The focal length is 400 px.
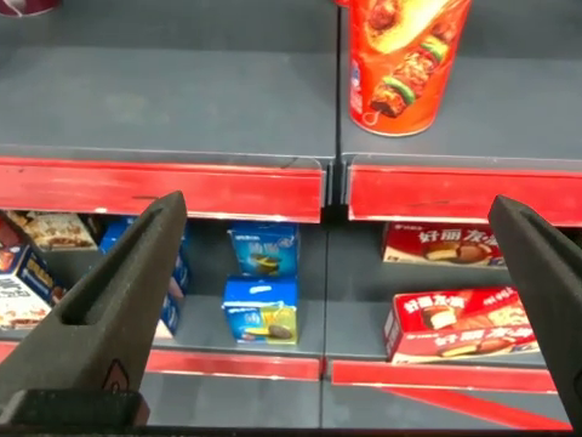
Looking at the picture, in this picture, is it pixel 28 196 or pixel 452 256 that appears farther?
pixel 452 256

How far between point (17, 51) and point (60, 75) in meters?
0.070

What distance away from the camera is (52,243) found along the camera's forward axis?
694mm

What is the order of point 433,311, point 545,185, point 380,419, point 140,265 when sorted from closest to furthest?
point 140,265, point 545,185, point 433,311, point 380,419

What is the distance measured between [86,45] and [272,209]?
0.835 ft

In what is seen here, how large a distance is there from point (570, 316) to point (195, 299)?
0.595 metres

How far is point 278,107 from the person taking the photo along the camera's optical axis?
1.013ft

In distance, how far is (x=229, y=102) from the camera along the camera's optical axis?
1.033ft

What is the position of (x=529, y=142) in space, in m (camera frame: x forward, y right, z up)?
(0.272, 0.171, 0.054)

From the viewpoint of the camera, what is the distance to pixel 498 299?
50.1 centimetres

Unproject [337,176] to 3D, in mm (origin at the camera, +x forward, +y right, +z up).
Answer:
(283, 34, 30)

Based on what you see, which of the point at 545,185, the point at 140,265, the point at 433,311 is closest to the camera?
the point at 140,265

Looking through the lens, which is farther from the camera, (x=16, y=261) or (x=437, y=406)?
(x=437, y=406)

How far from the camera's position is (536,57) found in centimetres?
33.5

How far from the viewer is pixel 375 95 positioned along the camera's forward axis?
264 mm

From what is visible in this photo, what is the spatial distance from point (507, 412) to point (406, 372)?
1.340 feet

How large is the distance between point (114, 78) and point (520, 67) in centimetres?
35.0

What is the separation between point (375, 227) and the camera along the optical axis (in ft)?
2.298

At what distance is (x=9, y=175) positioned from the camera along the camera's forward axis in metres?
0.297

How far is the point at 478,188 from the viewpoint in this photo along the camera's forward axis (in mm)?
267

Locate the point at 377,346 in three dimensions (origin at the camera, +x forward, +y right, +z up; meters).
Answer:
(0.578, 0.130, -0.191)

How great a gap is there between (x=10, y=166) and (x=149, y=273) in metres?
0.262

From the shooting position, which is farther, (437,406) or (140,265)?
(437,406)
